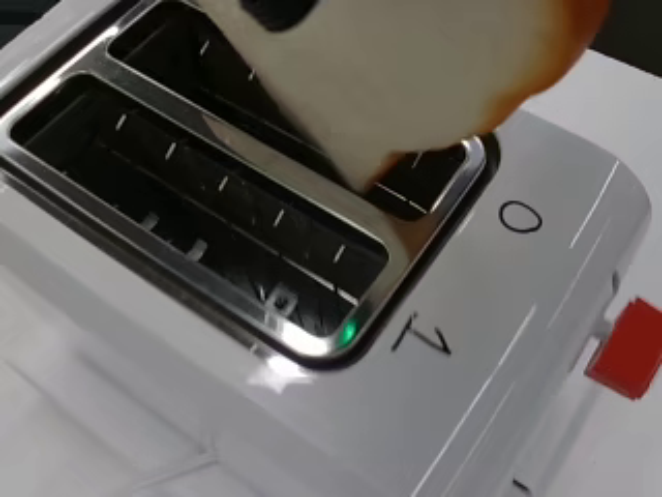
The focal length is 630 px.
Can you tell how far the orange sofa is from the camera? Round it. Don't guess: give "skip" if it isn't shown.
skip
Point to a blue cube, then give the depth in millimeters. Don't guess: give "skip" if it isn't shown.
skip
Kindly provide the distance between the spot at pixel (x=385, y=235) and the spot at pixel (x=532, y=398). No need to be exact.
63 millimeters
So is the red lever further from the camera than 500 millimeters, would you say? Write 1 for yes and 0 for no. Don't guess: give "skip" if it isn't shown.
0
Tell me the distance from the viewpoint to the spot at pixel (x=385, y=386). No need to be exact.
171 millimeters
